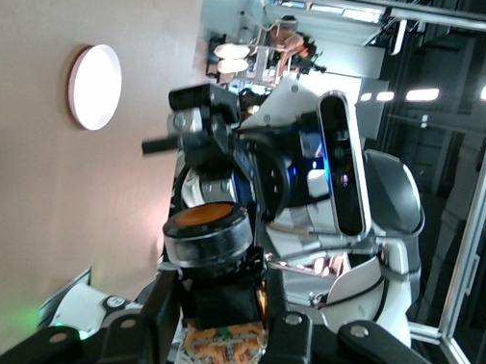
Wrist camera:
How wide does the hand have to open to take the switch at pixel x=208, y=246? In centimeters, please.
approx. 3.7 cm
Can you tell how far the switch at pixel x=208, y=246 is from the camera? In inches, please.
approx. 5.9 in
